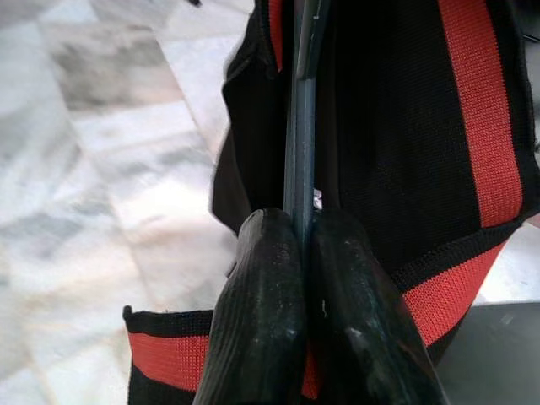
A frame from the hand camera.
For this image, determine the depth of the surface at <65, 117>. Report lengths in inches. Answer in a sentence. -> The camera sees the surface at <65, 117> at a depth of 37.5 in.
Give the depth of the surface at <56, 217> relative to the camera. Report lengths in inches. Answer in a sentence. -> The surface at <56, 217> sits 33.8 in from the camera.
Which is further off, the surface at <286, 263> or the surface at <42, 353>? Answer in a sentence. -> Comparing how far the surface at <286, 263> and the surface at <42, 353> are from the camera, the farther is the surface at <42, 353>.
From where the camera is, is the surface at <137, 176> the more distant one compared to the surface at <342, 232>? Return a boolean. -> True
